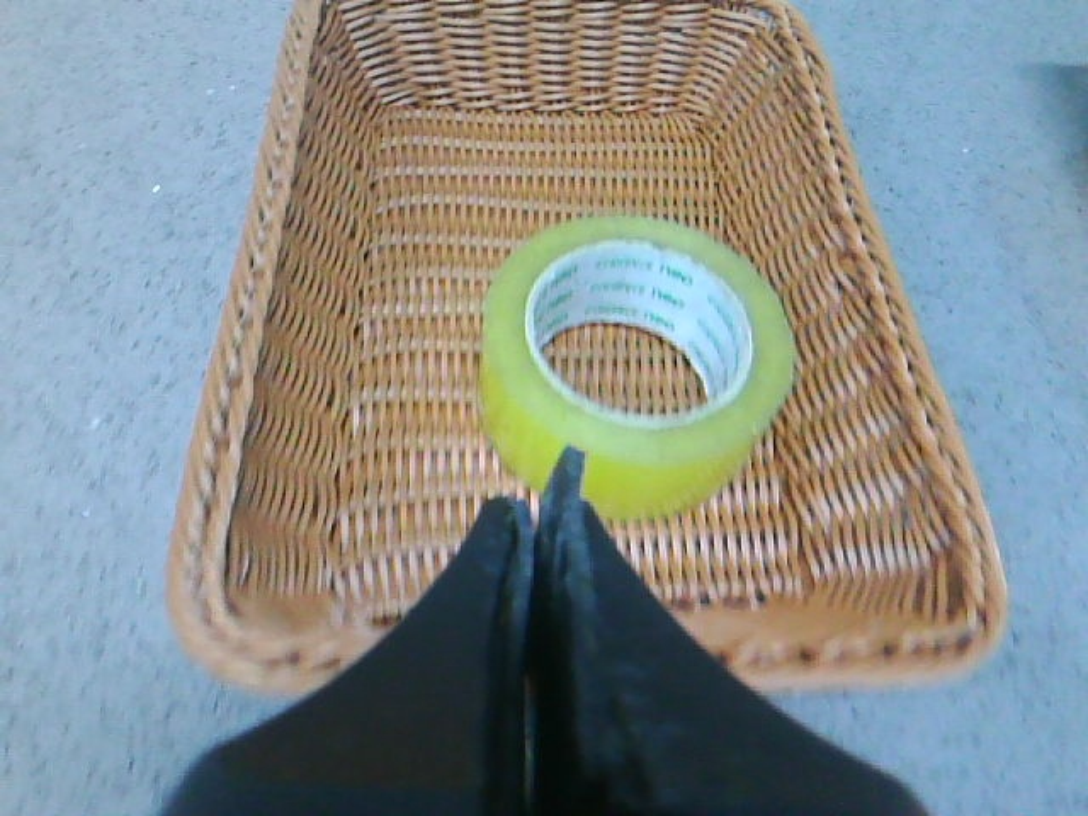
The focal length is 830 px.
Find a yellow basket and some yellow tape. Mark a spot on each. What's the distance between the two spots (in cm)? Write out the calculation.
Yellow basket: pixel (439, 131), depth ≈ 42.5 cm
Yellow tape: pixel (663, 279), depth ≈ 32.4 cm
Difference across the image ≈ 13.2 cm
Depth difference = 42.5 - 32.4 = 10.1 cm
Total distance = √(difference across the image² + depth difference²) = √(13.2² + 10.1²) = 16.6 cm
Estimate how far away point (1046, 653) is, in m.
0.306
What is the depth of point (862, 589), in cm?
27.5
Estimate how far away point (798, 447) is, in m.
0.323
